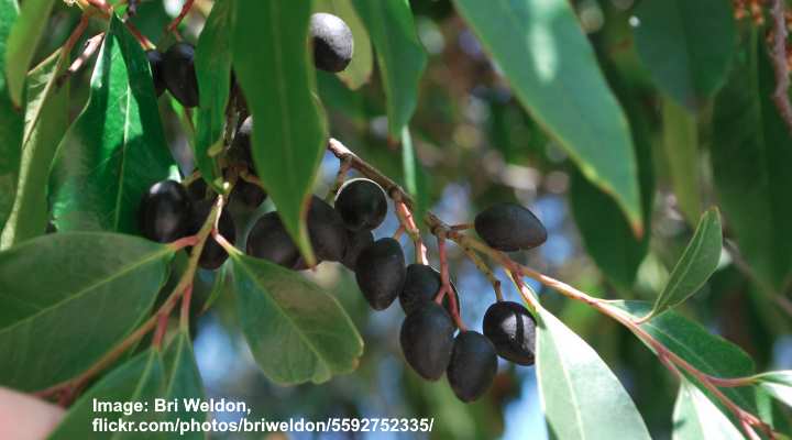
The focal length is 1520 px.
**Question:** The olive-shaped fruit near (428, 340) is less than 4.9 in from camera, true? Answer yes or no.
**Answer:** no

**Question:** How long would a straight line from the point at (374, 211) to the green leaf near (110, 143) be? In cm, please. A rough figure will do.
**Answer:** about 5 cm

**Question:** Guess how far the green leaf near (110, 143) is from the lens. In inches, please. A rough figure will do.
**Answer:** about 11 in

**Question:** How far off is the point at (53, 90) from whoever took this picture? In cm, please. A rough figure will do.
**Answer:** about 30 cm

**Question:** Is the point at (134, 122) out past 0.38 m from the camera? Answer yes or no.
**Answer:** no

